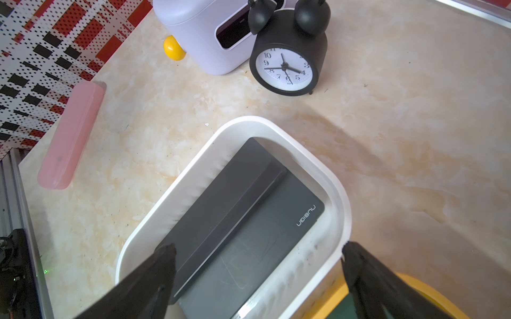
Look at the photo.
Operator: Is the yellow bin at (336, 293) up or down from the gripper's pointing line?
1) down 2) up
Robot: 1)
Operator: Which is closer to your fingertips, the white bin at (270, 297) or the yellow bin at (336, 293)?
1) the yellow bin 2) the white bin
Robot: 1)
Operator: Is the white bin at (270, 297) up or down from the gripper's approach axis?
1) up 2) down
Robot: 2)
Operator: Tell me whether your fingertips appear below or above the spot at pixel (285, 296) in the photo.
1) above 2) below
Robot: 1)
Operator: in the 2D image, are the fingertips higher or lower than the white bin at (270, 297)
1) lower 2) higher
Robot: 2)
